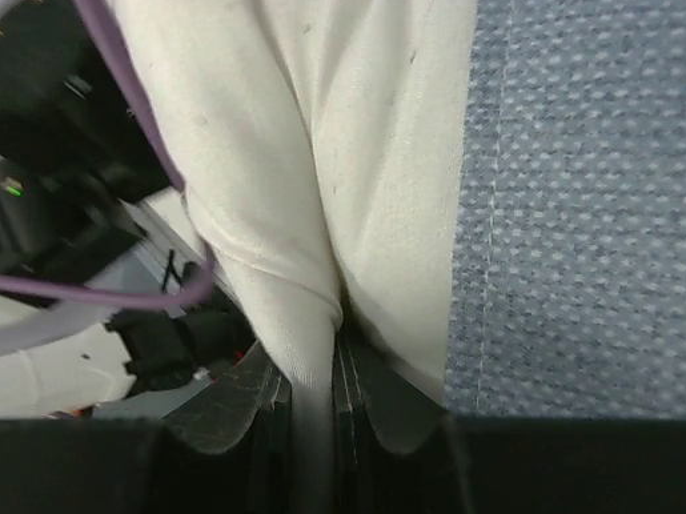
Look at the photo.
Depth of the spot at x=244, y=265 minus depth of the spot at x=649, y=370? (Unit: centimetres) Tell me briefly.

2.4 cm more distance.

How far is the spot at x=518, y=329 from the spot at x=244, y=265? (Unit: centimetres) Tell me briefly.

Estimated: 5.4 cm.

Report the depth value at the spot at x=173, y=338. (Unit: centimetres) Tell me briefly.

Estimated at 53.1 cm.

i need the depth for the spot at x=545, y=376
(Unit: centimetres) Tell me briefly.

Estimated at 9.1 cm.

Next, the distance between the spot at x=442, y=188 and the spot at x=173, y=338. (Unit: centimetres) Answer in a sentence.

It comes to 48.0 cm.

How distant is the spot at x=649, y=370 from the spot at x=545, y=376? (Unit: centimetres) Tell me briefly.

Roughly 1.5 cm in a straight line.

How much distance separates the camera from the spot at x=442, y=188? (Unit: centimetres) Tell me briefly.

10.2 cm or so.

I'm checking: the spot at x=518, y=329 further than 22 cm from the camera? (yes/no)

No.

